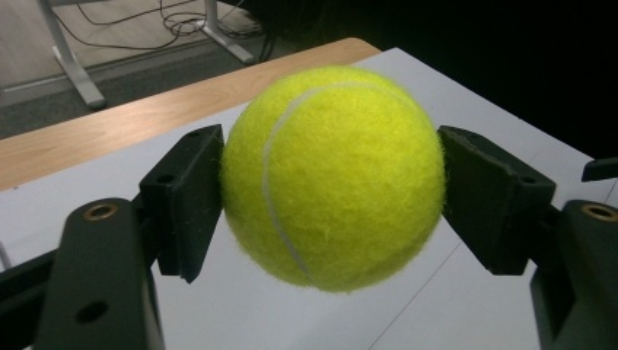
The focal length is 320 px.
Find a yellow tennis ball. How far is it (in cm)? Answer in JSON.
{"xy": [331, 175], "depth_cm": 8.0}
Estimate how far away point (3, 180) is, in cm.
31.1
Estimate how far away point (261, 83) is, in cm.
49.5
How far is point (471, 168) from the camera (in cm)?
9.2
